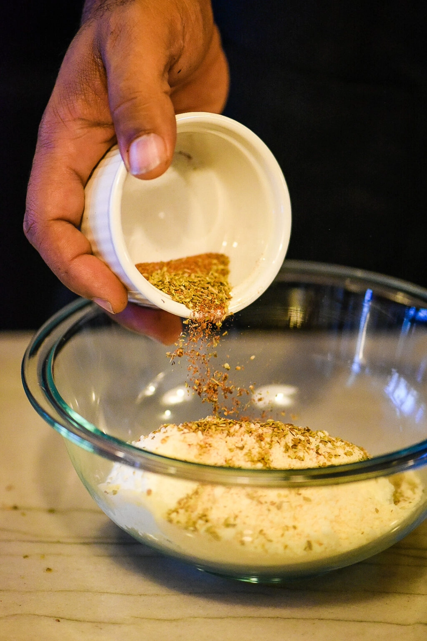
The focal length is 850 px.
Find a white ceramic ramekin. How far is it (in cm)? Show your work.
Pixel: (192, 210)
Edges: (81, 229), (289, 195)
Span in the image = sqrt((289 - 81)^2 + (229 - 195)^2) = 211 px
Actual span ≈ 9.3 cm
Distance = focal length * actual span / span in the image = 850 * 9.3 / 211 = 37.5 cm
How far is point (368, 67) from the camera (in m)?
0.477
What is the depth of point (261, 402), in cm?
40.5
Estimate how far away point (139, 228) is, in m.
0.378
